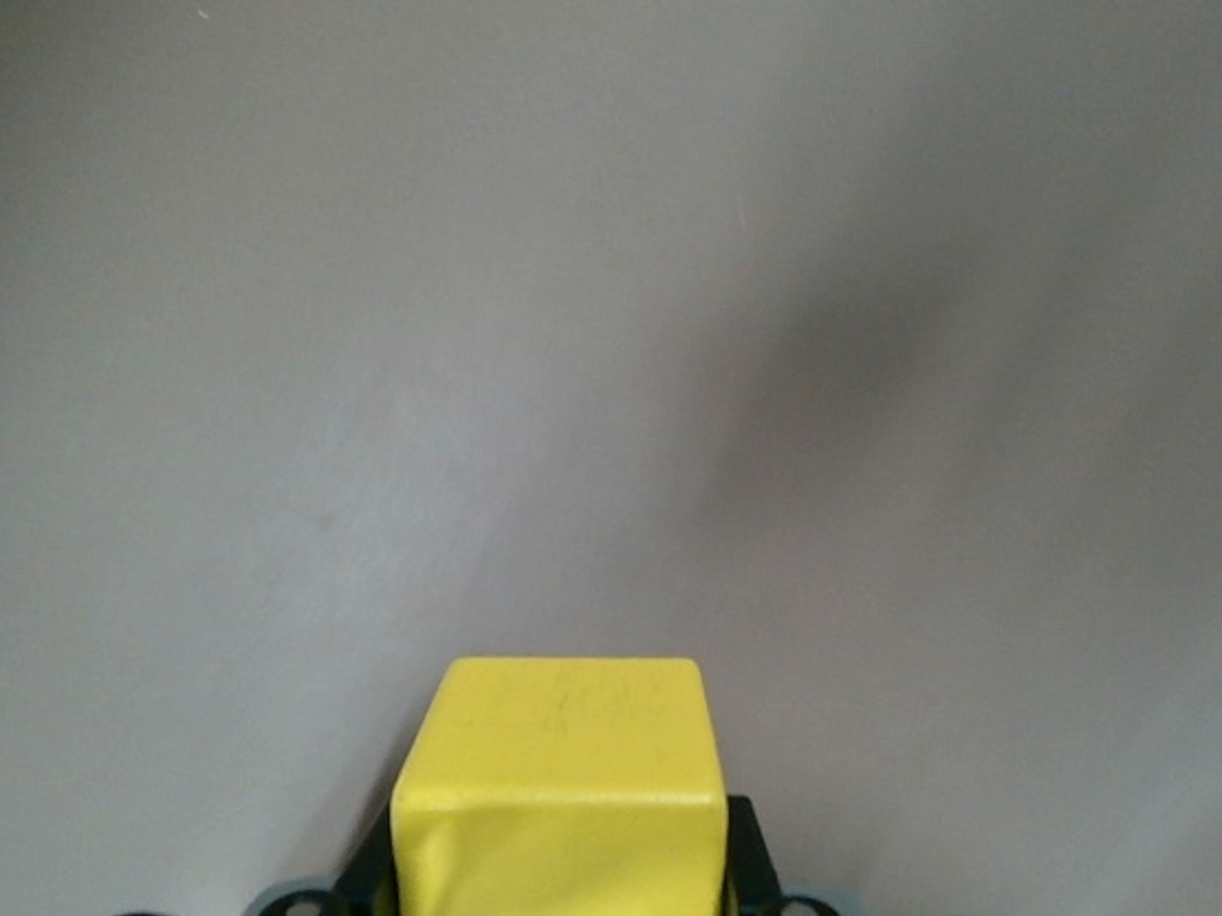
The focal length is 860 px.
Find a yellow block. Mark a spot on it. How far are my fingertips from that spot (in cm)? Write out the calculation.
Where the fingertips would meet: pixel (576, 842), depth ≈ 16.4 cm
Yellow block: pixel (562, 791), depth ≈ 12.4 cm
Forward = object depth - fingertip depth = 12.4 - 16.4 = -4.0 cm
Right of the fingertips ≈ 0.1 cm
Down from the fingertips ≈ -2.2 cm
Distance = √(forward² + right² + down²) = √((-4.0)² + 0.1² + (-2.2)²) = 4.6 cm
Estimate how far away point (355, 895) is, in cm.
12.4
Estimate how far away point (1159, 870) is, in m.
0.47
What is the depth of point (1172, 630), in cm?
44.5
